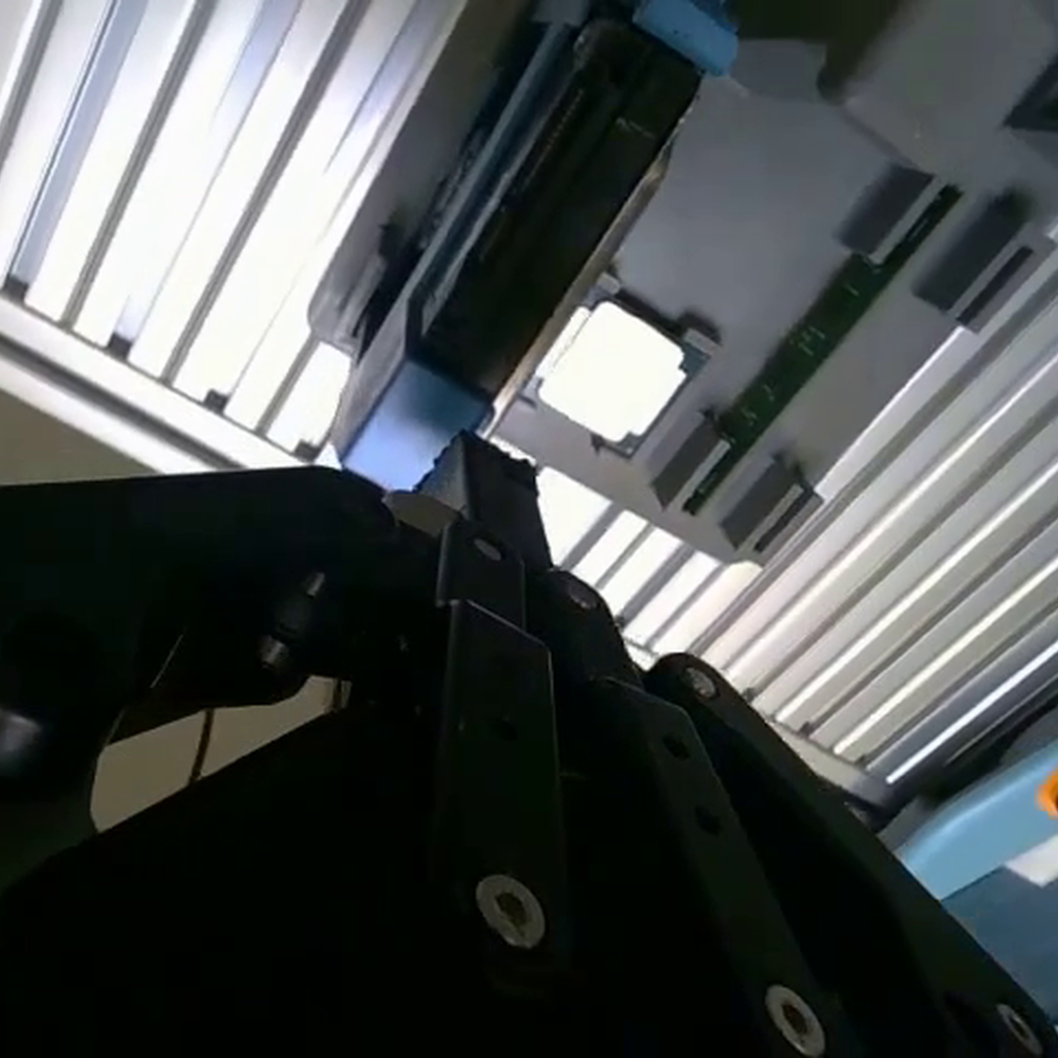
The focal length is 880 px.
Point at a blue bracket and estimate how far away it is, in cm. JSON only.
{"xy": [708, 38], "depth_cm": 13.1}
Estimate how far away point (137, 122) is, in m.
0.285
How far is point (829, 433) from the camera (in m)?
0.331
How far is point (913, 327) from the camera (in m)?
0.310
